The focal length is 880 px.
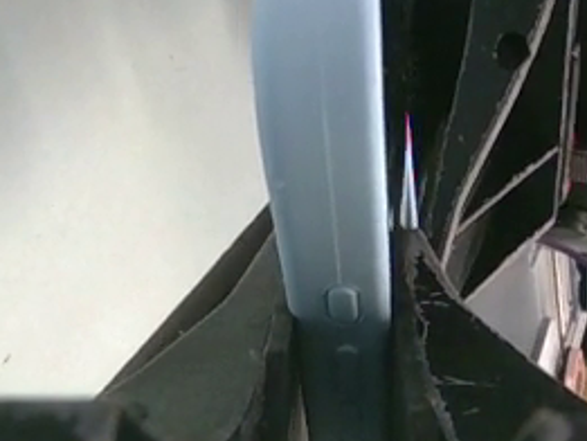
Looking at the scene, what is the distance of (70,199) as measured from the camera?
1.093ft

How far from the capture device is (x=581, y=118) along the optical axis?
25.4cm

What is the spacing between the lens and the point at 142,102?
14.37 inches

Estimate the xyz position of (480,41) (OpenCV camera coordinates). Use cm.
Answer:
(4.6, -4.4, 21.0)

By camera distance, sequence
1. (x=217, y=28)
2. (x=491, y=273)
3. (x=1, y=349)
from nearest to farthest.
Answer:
(x=491, y=273) → (x=1, y=349) → (x=217, y=28)

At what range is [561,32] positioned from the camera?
0.221m

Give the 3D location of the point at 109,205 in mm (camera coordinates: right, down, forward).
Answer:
(-72, -6, 352)

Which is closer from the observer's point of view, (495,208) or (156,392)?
(156,392)

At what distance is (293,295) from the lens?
0.102m

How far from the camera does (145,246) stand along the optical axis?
0.375 metres

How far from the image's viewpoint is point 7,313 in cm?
31.2

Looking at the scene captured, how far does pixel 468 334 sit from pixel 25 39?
251 millimetres

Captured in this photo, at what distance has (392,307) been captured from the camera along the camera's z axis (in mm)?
107

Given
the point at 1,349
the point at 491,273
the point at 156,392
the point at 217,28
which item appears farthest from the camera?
the point at 217,28

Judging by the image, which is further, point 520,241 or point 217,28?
point 217,28

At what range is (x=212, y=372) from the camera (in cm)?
8.8

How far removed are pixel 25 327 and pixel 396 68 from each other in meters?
0.176

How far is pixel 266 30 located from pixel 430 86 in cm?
15.2

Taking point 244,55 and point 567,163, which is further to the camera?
point 244,55

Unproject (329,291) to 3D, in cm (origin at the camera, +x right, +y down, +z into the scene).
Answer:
(0.4, 0.8, 10.0)

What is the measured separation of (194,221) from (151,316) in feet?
0.158

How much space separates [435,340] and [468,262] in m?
0.140

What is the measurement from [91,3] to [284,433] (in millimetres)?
274
